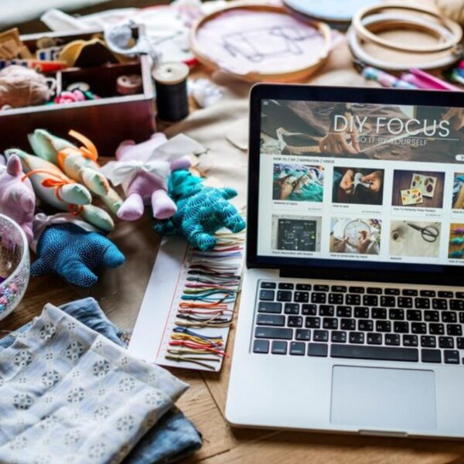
What distance is point (159, 329) from the camera at, in centimeters? Answer: 117.8
The stuffed toy at pixel (61, 190) is less than 310 centimeters from camera, true? Answer: Yes
How far is the turquoise crochet toy at pixel (199, 211) to the stuffed toy at pixel (61, 190), in centimeters? Answer: 16.3
Between the keyboard key at pixel (374, 353) and the pink stuffed bunny at pixel (148, 173), which is nearer the lens? Answer: keyboard key
